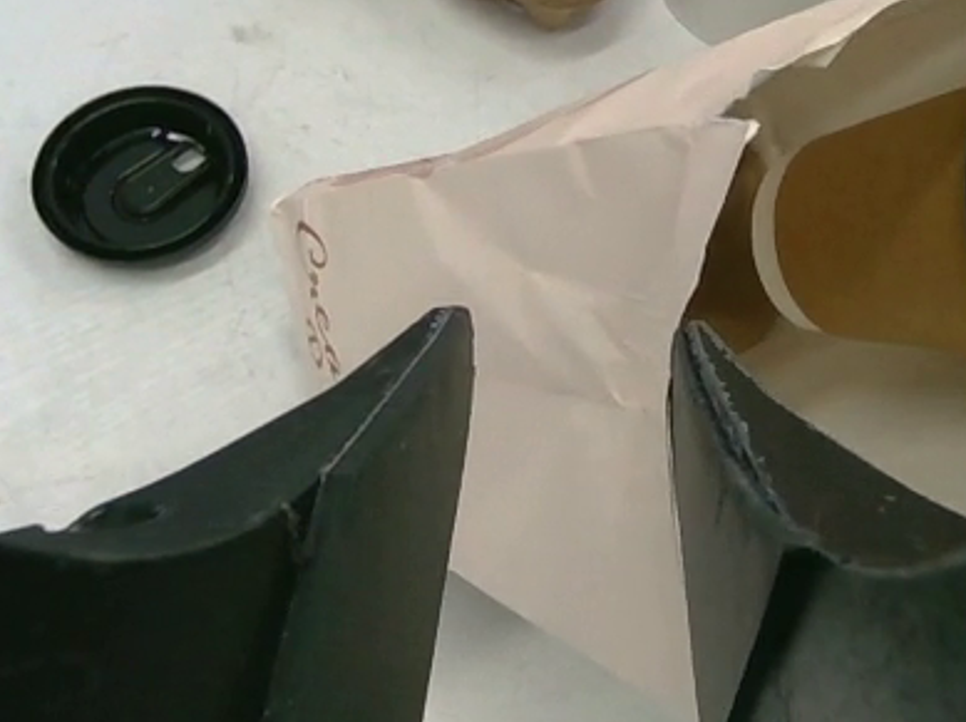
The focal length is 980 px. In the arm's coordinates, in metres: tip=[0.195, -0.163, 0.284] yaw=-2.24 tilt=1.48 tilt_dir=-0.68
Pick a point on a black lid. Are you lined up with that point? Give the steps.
Black lid: at (140, 177)
Spot straight below the gripper: (442, 659)
Gap right in the picture ≈ -0.160 m
Gap up in the picture ≈ 0.195 m
Picture right, in the arm's axes = (cos(yaw), sin(yaw)) = (cos(-2.24), sin(-2.24)) = (-0.620, -0.784)
Picture up, in the arm's axes = (-sin(yaw), cos(yaw)) = (0.784, -0.620)
Move = gap right * picture right + gap up * picture up = -0.160 * (-0.620, -0.784) + 0.195 * (0.784, -0.620) = (0.252, 0.005) m
Target = tip + move = (0.195, -0.163) + (0.252, 0.005) = (0.447, -0.158) m
Distance to move = sqrt(0.252^2 + 0.005^2) = 0.252 m
Lined up (within 0.02 m)? 0.252 >= 0.02, so no
